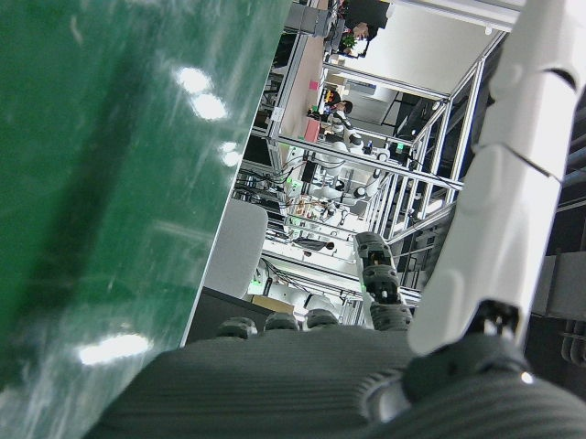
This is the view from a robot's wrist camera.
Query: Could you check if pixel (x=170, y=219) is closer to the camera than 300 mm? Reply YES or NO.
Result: YES
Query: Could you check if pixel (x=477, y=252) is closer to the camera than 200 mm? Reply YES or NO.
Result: YES
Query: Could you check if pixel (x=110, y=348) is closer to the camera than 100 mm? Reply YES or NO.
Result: NO
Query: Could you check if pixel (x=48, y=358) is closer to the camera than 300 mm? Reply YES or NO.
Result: YES
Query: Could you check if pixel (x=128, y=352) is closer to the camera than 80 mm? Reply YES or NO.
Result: NO
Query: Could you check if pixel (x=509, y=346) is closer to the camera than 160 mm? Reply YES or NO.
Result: YES
